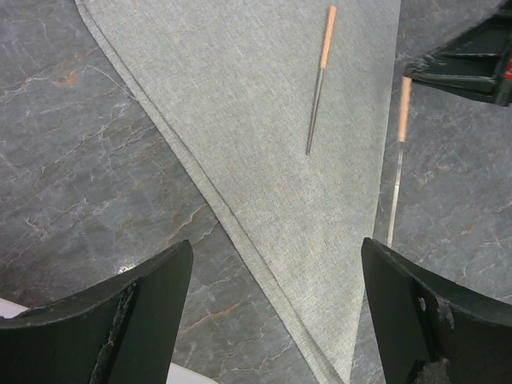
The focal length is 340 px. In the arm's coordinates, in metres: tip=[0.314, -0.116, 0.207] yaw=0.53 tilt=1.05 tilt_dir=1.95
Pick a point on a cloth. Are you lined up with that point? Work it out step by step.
Cloth: pixel (220, 71)
Spot straight below the gripper: (227, 254)
Gap right in the picture ≈ -0.012 m
Gap up in the picture ≈ 0.189 m
Picture right, in the arm's axes = (cos(yaw), sin(yaw)) = (cos(0.53), sin(0.53)) = (0.863, 0.506)
Picture up, in the arm's axes = (-sin(yaw), cos(yaw)) = (-0.506, 0.863)
Move = gap right × picture right + gap up × picture up = -0.012 × (0.863, 0.506) + 0.189 × (-0.506, 0.863) = (-0.106, 0.157) m
New position = tip + move = (0.314, -0.116) + (-0.106, 0.157) = (0.208, 0.041) m
Length of the move = √((-0.106)² + 0.157²) = 0.189 m
Lined up (within 0.02 m)? 0.189 ≥ 0.02, so no
